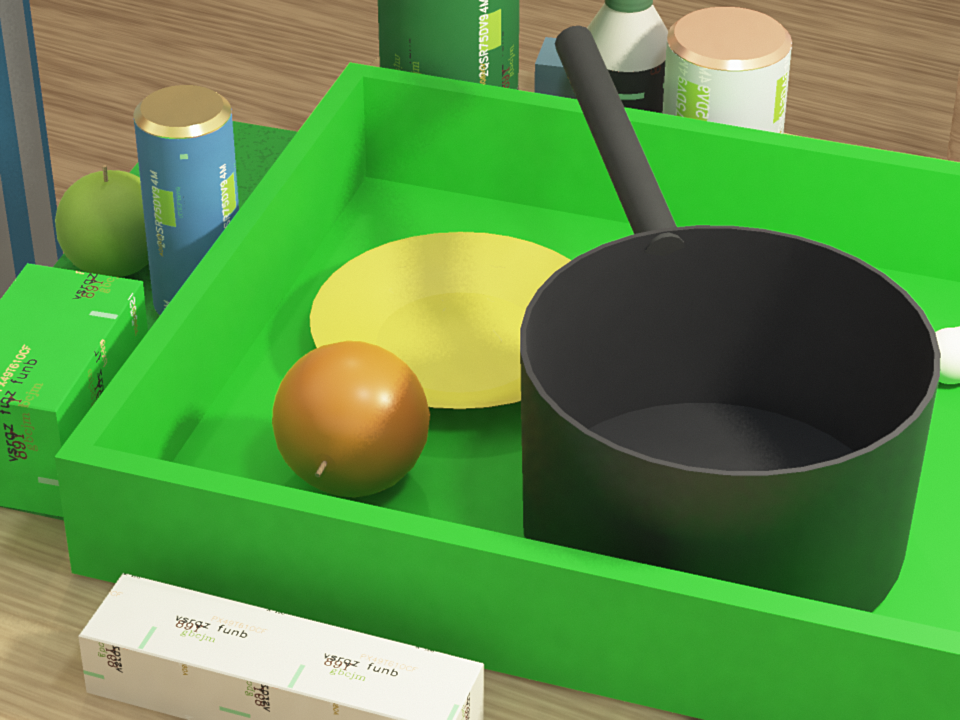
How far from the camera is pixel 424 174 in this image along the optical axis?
4.578 ft

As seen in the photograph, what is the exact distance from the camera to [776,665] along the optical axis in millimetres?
1008

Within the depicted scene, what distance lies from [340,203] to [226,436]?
22.2 centimetres

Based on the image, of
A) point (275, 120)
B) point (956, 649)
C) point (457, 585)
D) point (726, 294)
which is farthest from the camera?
point (275, 120)

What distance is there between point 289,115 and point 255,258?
1.836 m

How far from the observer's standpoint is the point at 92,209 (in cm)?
128.9

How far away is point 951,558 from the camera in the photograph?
1127mm

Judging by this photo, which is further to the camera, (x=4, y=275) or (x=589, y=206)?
(x=4, y=275)

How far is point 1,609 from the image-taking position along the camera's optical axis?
1105 mm

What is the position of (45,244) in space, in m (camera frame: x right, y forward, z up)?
(-0.352, 1.824, 0.094)

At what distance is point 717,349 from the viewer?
119.4 centimetres

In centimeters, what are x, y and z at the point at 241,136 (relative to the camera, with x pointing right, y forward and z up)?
(-15.4, 145.5, 14.4)

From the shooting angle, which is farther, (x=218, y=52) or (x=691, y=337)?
(x=218, y=52)

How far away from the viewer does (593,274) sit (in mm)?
1141

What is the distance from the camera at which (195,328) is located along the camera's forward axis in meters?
1.183

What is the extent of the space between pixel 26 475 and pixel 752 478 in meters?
0.381

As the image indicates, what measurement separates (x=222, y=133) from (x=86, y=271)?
148mm
